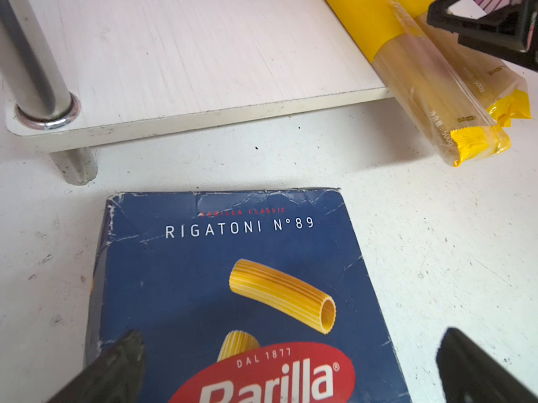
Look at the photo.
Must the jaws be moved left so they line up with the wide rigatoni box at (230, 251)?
yep
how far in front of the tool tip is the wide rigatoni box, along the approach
6.8 centimeters
